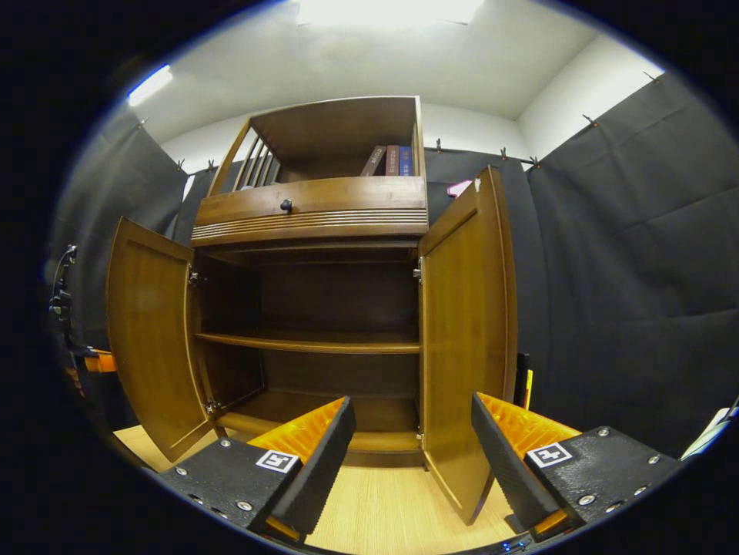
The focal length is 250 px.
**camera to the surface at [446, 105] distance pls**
210.6 cm

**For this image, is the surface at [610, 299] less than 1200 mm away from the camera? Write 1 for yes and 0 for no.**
1

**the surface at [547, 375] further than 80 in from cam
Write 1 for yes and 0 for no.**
0

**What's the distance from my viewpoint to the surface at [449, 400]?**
28.6 cm

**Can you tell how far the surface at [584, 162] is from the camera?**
70.6 cm

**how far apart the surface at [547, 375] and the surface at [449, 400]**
102.4 cm

